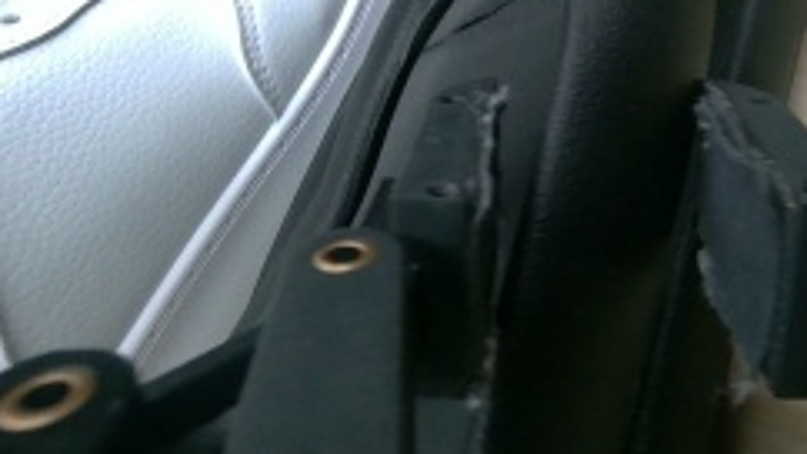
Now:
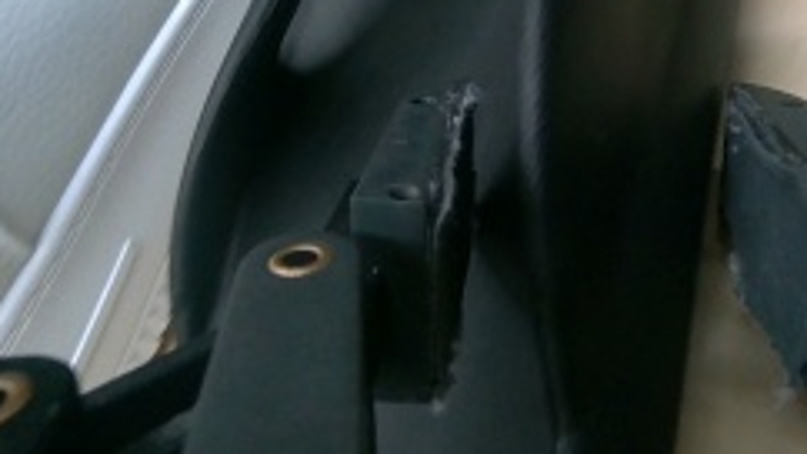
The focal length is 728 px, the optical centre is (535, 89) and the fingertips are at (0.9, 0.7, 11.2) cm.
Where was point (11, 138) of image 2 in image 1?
[62, 320]
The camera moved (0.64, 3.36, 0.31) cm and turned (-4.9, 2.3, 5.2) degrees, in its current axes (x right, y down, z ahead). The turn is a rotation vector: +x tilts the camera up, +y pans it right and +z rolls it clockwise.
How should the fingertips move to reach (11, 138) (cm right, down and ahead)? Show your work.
Same point in image 1: (62, 320)
Lens distortion: small
Corrected for the turn = (62, 320) rotated by (4.9, -2.3, -5.2) degrees = (53, 301)
Parallax in y = 301 - 138 = 163 px
Pixels from centre = 301 - 89 = 212 px
Depth = (focal length * move down - pixels from centre * move ahead) / parallax = (728 * 3.36 - 212 * 0.31) / 163 = (2446.08 - 65.72) / 163 = 2380.36 / 163 = 14.6 cm
Right of the camera = (x - centre x) * depth / focal length = (11 - 535) * 14.6 / 728 = -10.5 cm
Down from the camera = (y - centre y) * depth / focal length = (138 - 89) * 14.6 / 728 = 1.0 cm
Offset = (right, down, depth) - fingertips = (-10.5, 1.0, 14.6) - (0.9, 0.7, 11.2) = (-11.4, 0.3, 3.4) cm
Between the fingers? no
